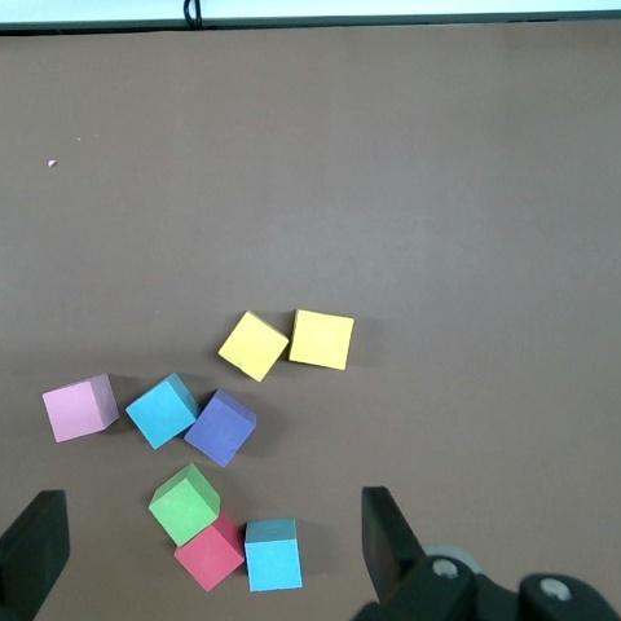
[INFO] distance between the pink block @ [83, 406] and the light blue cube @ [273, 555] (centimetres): 28
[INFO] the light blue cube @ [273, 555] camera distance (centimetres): 59
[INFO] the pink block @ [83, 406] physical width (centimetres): 8
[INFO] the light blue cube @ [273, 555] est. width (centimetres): 6
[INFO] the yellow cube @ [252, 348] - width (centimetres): 6
